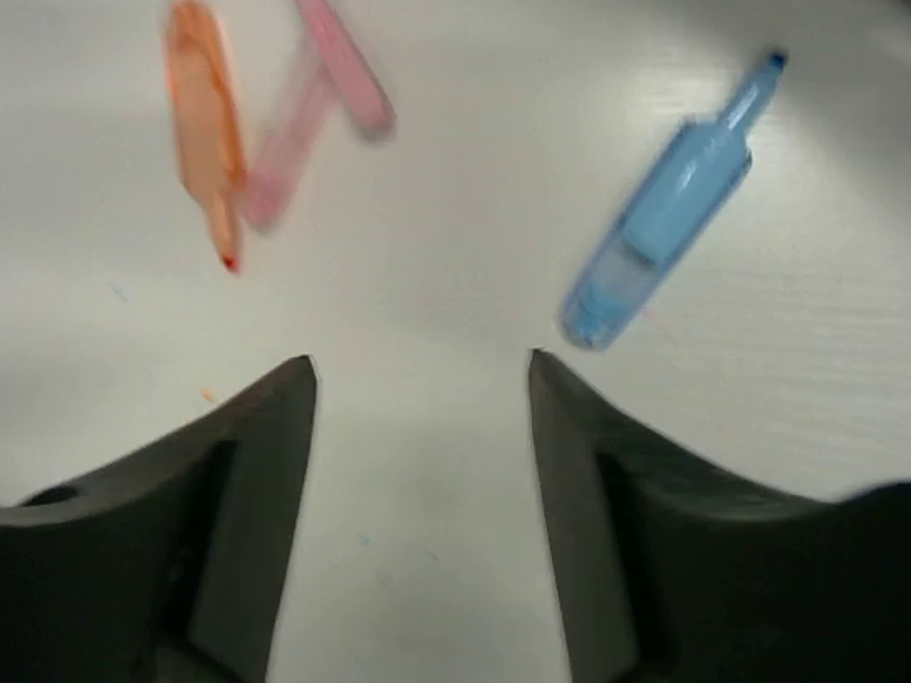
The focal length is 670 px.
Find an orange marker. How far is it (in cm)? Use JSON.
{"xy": [200, 83], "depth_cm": 27.4}
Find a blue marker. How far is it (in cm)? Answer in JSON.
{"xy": [703, 163], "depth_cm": 21.8}
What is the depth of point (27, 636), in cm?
5.3
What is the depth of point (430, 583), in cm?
25.4
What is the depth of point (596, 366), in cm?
23.9
